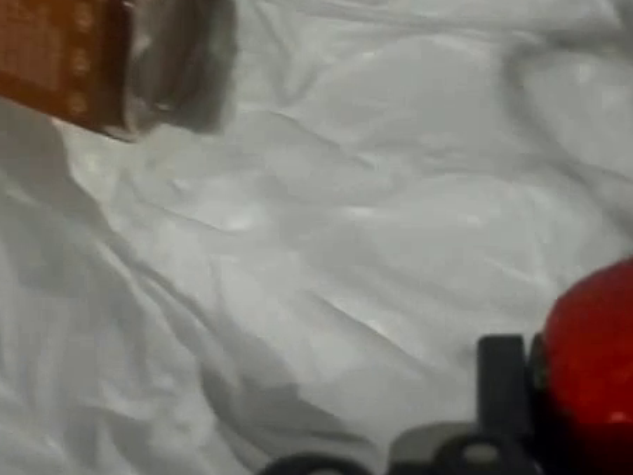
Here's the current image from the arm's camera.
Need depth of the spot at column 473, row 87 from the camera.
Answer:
Estimated at 10.3 in.
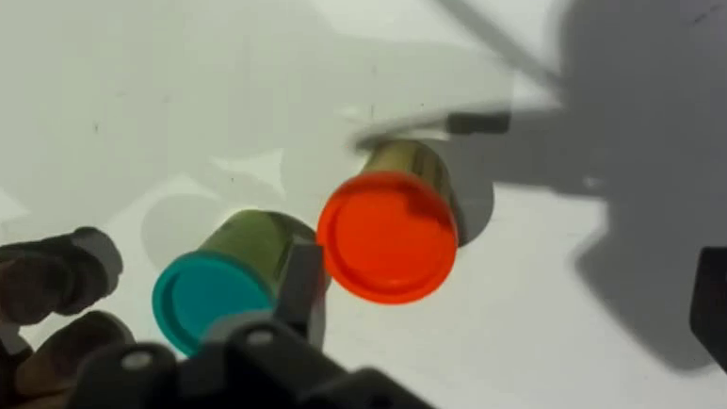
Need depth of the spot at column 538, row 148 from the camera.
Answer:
Estimated at 10.9 in.
